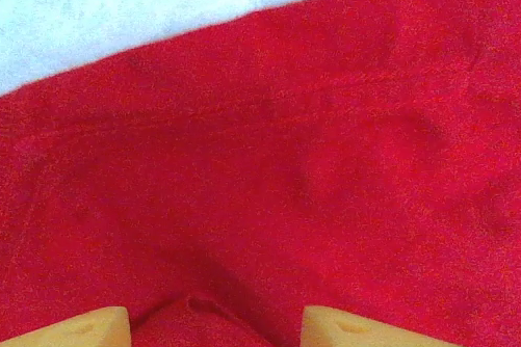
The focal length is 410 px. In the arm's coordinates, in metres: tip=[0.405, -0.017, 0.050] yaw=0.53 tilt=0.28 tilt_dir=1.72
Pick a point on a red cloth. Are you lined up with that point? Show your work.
Red cloth: pixel (338, 150)
Where the gripper would land: (203, 272)
Offset right in the image ≈ 0.039 m
Offset up in the image ≈ 0.036 m
Image right, in the arm's axes = (cos(yaw), sin(yaw)) = (cos(0.53), sin(0.53)) = (0.863, 0.506)
Image up, in the arm's axes = (-sin(yaw), cos(yaw)) = (-0.506, 0.863)
Move = offset right × image right + offset up × image up = 0.039 × (0.863, 0.506) + 0.036 × (-0.506, 0.863) = (0.015, 0.051) m
Target = tip + move = (0.405, -0.017) + (0.015, 0.051) = (0.420, 0.034) m
Length of the move = √(0.015² + 0.051²) = 0.053 m
Lined up (within 0.02 m)? 0.053 ≥ 0.02, so no
